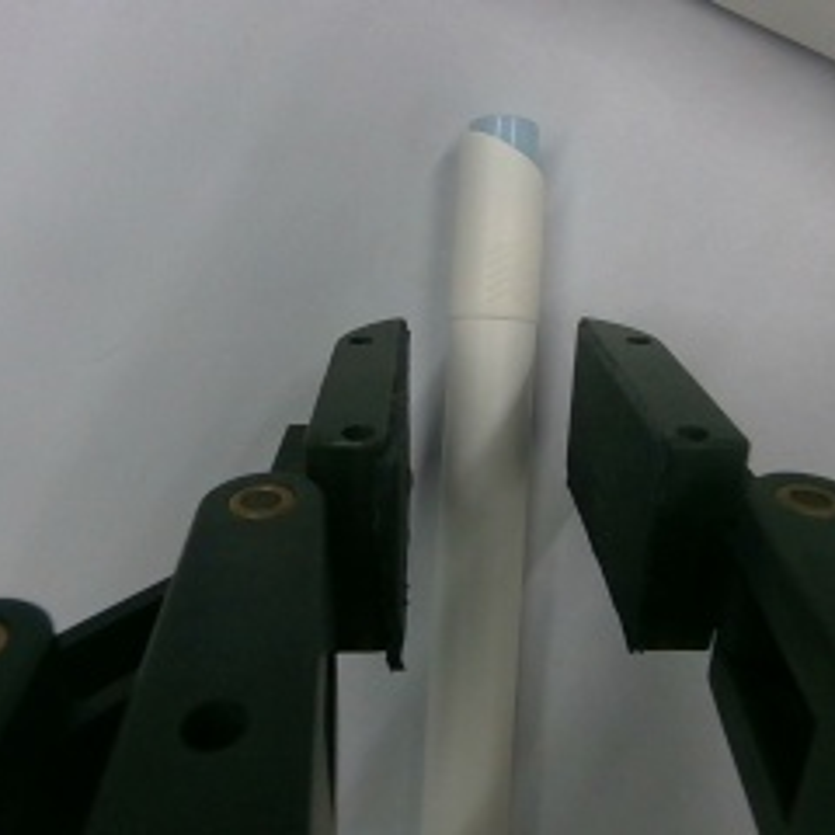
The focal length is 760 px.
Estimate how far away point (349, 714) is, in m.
0.121
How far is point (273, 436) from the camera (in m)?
0.120
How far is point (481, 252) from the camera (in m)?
0.105
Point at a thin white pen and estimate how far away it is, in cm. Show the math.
Position in the image: (492, 398)
Edges: (445, 473), (531, 478)
Apparent span = sqrt((531 - 445)^2 + (478 - 473)^2) = 86 px
Physical span: about 1.2 cm
Distance = focal length * physical span / apparent span = 760 * 1.2 / 86 = 10.6 cm
